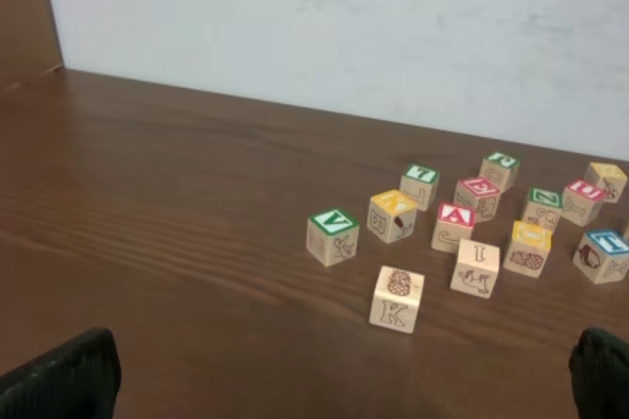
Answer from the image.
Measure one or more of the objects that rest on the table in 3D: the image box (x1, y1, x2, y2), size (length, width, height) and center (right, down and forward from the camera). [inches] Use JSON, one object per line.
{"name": "wooden alphabet block", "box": [370, 266, 425, 334], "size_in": [1.2, 1.1, 1.2], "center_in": [2.2, 2.5, 12.6]}

